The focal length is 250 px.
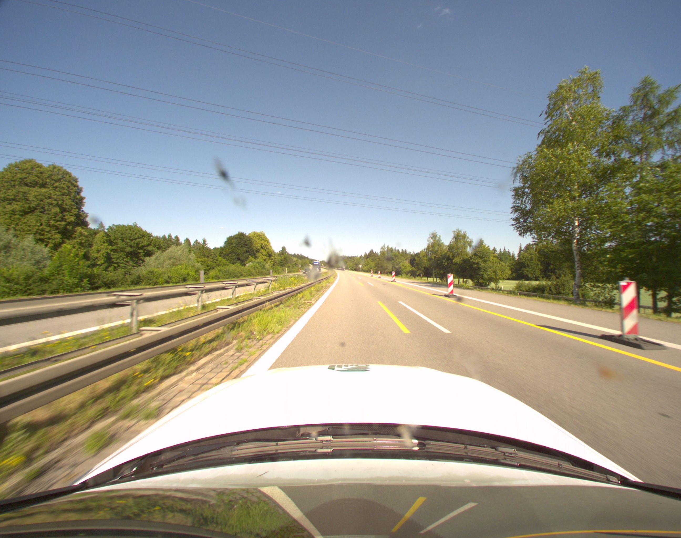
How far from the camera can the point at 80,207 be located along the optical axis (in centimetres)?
6048

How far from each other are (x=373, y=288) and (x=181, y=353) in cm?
1713

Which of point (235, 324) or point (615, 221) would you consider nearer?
point (235, 324)

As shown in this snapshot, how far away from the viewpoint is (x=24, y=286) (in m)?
13.8

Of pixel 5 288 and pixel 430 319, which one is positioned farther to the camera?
pixel 5 288

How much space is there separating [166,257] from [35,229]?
150 feet

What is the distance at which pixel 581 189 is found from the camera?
42.7 feet

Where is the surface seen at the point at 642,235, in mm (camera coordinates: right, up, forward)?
(11750, 1240, 10077)

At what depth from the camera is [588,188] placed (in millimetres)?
13317

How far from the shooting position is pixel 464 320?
293 inches

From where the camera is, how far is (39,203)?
52174 mm

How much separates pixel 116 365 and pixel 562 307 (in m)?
12.4

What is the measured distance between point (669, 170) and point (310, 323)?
14234mm

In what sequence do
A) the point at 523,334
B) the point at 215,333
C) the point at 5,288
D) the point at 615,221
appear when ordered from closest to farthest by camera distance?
the point at 215,333, the point at 523,334, the point at 615,221, the point at 5,288

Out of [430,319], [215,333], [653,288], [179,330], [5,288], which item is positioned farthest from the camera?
[5,288]

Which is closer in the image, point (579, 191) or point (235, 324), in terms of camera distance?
point (235, 324)

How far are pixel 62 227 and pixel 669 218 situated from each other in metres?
86.5

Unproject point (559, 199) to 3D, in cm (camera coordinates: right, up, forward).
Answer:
(1071, 333, 1272)

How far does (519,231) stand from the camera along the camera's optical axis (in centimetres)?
1629

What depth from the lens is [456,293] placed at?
15012 millimetres

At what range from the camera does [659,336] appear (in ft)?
17.3

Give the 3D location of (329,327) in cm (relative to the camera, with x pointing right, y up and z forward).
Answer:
(-41, -160, 689)

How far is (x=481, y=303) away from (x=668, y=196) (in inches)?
334
